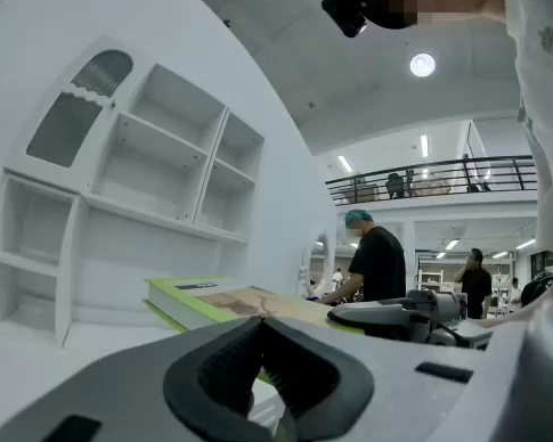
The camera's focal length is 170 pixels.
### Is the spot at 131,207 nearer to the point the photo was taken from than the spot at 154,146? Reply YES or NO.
YES

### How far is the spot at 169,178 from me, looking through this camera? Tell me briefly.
About 75.5 centimetres.

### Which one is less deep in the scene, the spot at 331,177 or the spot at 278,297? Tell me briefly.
Going with the spot at 278,297.

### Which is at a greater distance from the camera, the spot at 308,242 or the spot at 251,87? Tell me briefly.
The spot at 308,242 is more distant.

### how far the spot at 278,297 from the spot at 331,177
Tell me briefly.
My estimate is 604.1 centimetres.

